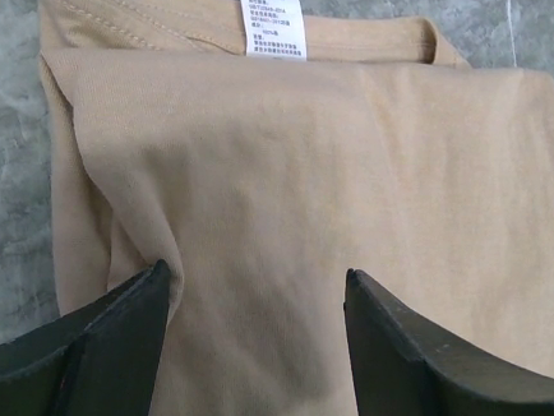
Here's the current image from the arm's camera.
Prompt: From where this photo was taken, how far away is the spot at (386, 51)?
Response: 9.4in.

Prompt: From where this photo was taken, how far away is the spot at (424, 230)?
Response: 8.0in.

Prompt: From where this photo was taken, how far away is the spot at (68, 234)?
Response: 5.8in.

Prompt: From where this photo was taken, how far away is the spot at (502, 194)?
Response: 9.2in.

